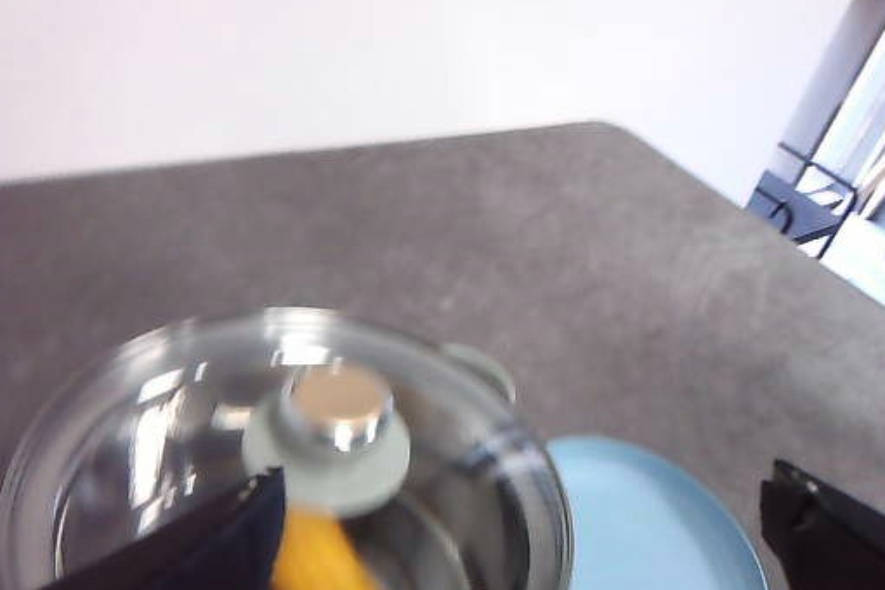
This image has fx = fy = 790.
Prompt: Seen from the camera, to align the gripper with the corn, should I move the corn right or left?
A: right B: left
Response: A

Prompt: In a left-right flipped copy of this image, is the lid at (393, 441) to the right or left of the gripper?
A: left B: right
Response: B

